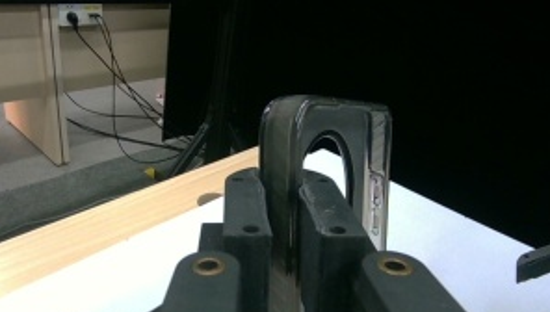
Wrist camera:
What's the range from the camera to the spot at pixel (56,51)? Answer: The spot at pixel (56,51) is at a depth of 1.5 meters.
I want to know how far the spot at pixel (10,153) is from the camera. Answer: The estimated depth of the spot at pixel (10,153) from the camera is 1.7 meters.
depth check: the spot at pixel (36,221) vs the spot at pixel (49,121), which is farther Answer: Between the spot at pixel (49,121) and the spot at pixel (36,221), the one that lies farther from the camera is the spot at pixel (49,121).
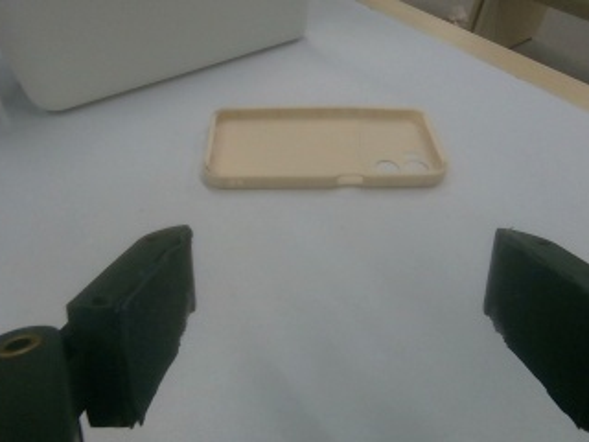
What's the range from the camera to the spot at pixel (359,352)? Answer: The spot at pixel (359,352) is at a depth of 0.2 meters.
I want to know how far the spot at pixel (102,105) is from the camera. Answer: The estimated depth of the spot at pixel (102,105) from the camera is 0.3 meters.
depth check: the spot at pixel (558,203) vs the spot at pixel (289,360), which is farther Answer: Between the spot at pixel (289,360) and the spot at pixel (558,203), the one that lies farther from the camera is the spot at pixel (558,203).
